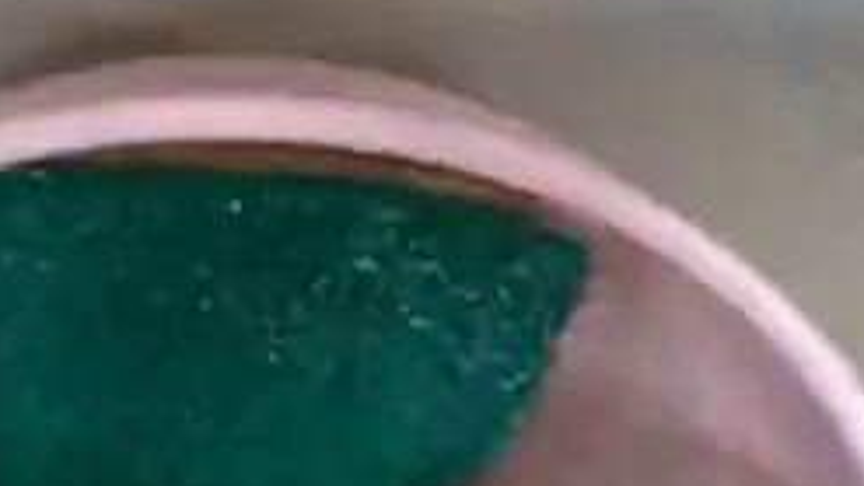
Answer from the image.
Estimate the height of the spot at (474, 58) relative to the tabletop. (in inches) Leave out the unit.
0.0
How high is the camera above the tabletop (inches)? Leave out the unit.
5.9
